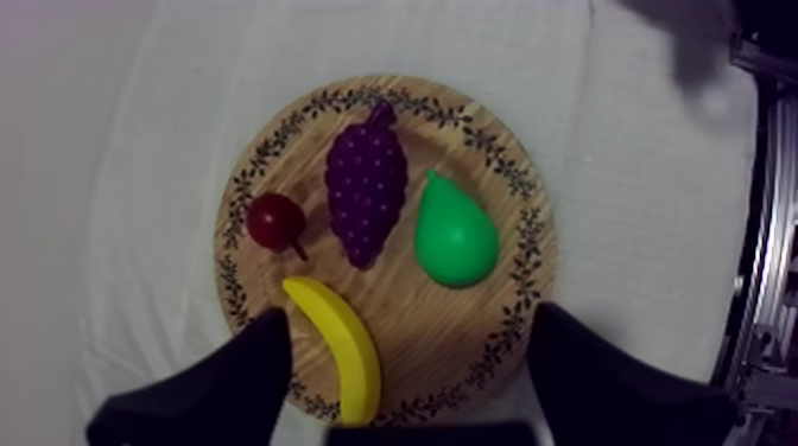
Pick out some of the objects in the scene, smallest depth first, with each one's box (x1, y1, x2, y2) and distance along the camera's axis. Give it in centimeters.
- green toy pear: [414, 170, 500, 287]; 33.1 cm
- purple toy grapes: [325, 102, 408, 269]; 36.5 cm
- yellow toy banana: [283, 276, 381, 426]; 36.9 cm
- round wooden plate: [215, 76, 556, 426]; 38.6 cm
- red toy cherry: [246, 193, 308, 261]; 39.8 cm

